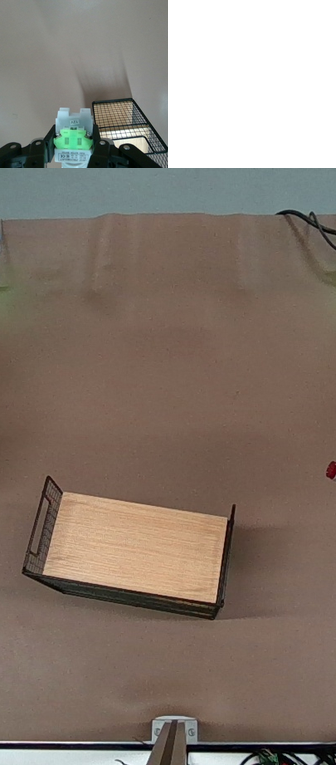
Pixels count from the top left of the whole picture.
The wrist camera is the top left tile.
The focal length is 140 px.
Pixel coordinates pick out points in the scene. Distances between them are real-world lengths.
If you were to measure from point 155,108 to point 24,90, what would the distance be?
0.519 metres

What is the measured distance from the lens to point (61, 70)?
0.486 m

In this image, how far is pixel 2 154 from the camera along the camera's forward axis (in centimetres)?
9.8

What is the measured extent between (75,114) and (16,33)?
41.9cm

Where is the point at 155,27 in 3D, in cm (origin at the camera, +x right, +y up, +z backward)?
(22.9, 18.3, -43.5)

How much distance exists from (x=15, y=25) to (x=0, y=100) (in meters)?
0.290

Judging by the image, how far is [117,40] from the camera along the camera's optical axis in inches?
17.71

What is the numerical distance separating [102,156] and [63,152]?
0.166 feet

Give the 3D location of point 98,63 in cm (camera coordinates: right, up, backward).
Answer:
(4.9, 7.3, -47.6)

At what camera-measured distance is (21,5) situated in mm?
411

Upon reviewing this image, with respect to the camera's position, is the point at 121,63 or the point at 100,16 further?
the point at 121,63

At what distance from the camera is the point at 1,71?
0.486 metres

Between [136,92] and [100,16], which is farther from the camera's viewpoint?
[136,92]

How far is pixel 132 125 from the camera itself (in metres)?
0.390

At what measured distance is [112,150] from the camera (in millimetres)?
113

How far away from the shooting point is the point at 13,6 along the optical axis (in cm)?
41.2
